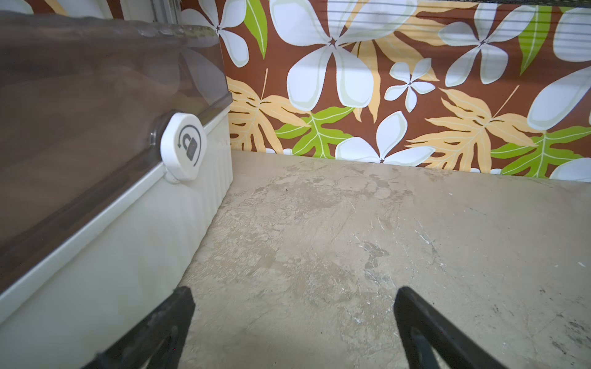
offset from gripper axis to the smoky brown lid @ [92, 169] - 0.114 metres to the left; 0.041 metres up
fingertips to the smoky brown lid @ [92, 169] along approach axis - 0.046 metres
